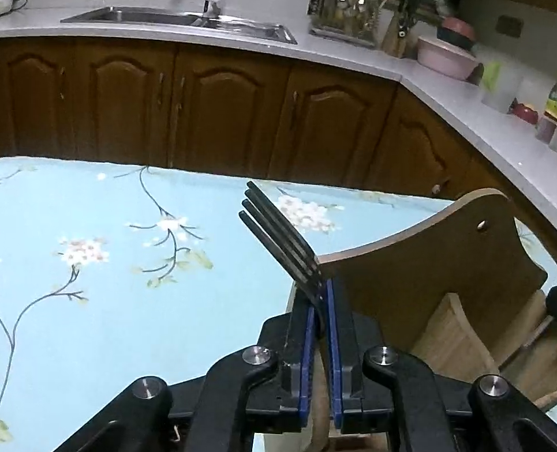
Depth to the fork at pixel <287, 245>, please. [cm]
About 11.4cm
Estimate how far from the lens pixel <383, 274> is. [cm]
About 13.9cm
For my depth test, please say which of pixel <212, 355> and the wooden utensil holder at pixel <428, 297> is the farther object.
Pixel <212, 355>
